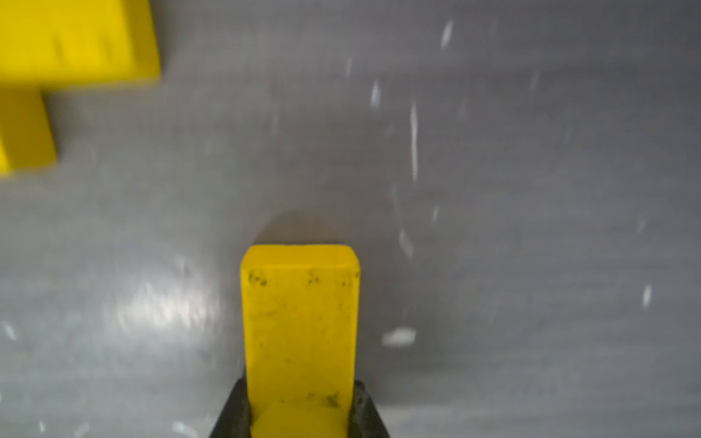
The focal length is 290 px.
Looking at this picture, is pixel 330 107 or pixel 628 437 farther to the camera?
pixel 628 437

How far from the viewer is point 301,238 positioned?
0.081 meters

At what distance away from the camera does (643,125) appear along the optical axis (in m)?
0.089

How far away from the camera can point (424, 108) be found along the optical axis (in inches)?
3.09

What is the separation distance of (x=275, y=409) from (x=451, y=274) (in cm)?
6.1

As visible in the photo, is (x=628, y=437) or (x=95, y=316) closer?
(x=95, y=316)

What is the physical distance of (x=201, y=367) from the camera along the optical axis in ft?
0.280

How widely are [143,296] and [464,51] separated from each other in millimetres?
106

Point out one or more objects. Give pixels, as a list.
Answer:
- sixth block [300, 326]

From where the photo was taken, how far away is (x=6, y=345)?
2.91 inches

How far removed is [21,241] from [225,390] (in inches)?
2.76

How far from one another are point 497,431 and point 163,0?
0.516 ft

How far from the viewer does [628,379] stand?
11.2 centimetres

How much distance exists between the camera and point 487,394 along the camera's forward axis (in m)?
0.104

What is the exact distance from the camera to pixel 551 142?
0.283 ft

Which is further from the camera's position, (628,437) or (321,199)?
(628,437)

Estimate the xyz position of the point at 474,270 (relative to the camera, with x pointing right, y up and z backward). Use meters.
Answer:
(0.036, -0.014, -0.092)

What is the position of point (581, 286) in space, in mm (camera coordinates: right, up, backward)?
(71, -20, -99)
